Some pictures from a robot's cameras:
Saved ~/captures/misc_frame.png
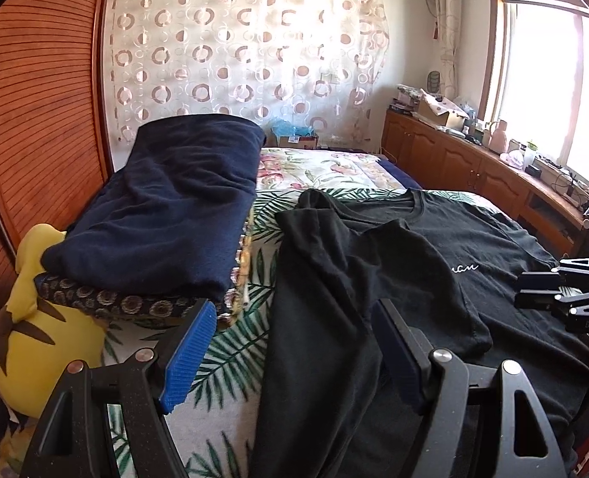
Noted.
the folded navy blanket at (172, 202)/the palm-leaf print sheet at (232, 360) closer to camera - the palm-leaf print sheet
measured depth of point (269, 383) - 15.7 cm
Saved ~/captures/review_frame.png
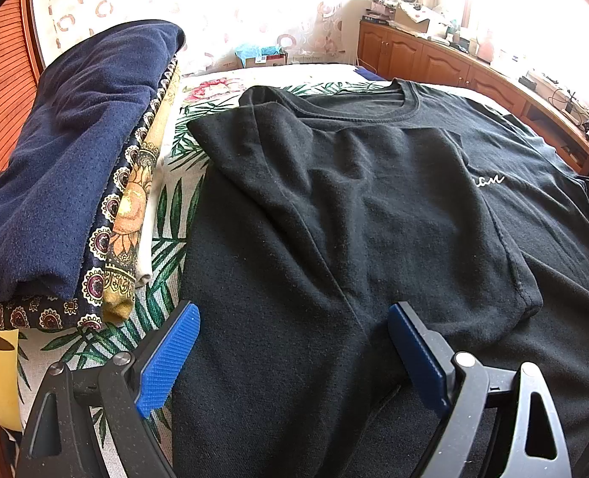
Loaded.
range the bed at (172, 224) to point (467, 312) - 17.5 cm
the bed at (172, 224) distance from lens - 15.2 cm
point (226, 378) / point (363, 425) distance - 5.9 cm
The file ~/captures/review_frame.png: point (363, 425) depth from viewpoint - 8.4 cm
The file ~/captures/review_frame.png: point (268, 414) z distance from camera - 8.8 cm
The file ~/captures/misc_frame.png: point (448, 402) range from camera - 5.2 cm
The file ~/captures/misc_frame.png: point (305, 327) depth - 19.4 cm
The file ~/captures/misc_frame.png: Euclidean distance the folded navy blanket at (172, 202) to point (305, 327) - 15.0 cm
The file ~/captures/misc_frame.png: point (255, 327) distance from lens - 20.2 cm
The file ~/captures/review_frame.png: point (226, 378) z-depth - 9.5 cm
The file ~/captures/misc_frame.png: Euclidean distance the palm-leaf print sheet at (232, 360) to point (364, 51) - 224.6 cm
